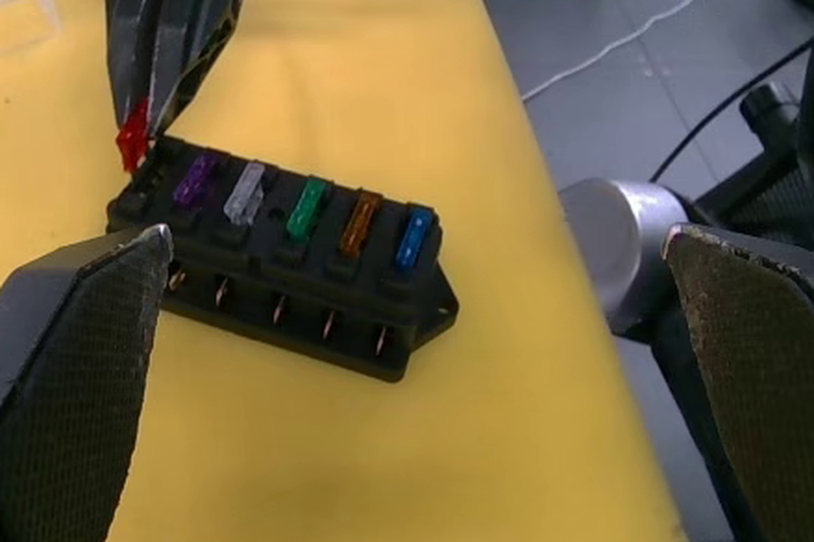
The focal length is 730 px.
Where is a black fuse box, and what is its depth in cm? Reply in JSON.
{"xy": [359, 313], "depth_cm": 19.4}
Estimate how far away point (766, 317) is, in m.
0.079
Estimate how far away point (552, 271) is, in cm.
23.7
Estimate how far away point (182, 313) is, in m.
0.212
